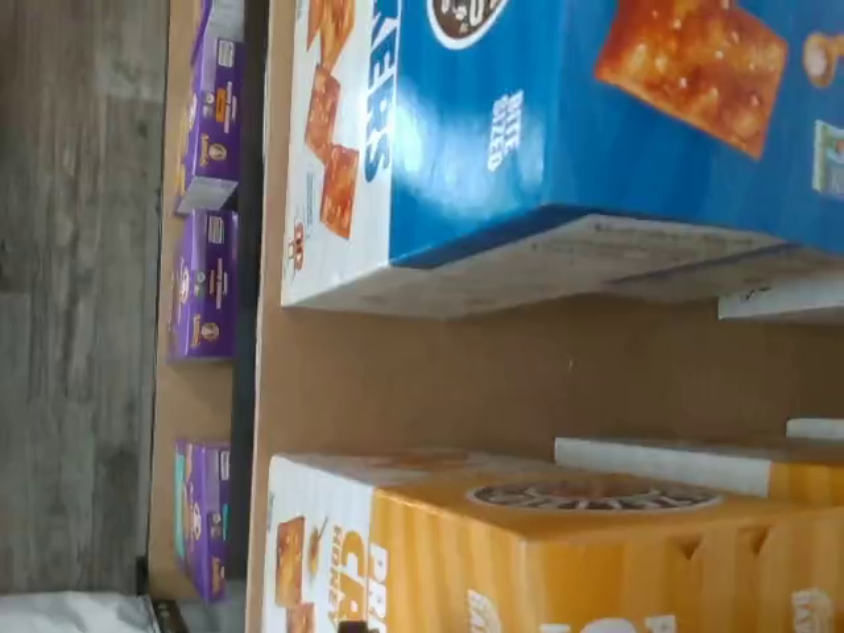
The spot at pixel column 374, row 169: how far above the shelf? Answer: 11.7 centimeters
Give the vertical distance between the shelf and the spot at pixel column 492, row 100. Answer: 18.6 centimeters
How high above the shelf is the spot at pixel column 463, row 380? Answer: 0.0 centimeters
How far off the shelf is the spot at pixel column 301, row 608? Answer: 6.3 centimeters
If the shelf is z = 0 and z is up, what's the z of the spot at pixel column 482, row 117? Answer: 18.2 centimeters
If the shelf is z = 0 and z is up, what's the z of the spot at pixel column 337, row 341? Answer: 0.0 centimeters
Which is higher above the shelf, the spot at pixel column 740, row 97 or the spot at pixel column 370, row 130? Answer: the spot at pixel column 740, row 97
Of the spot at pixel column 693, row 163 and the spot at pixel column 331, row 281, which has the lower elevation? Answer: the spot at pixel column 331, row 281
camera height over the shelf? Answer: 32.0 centimeters
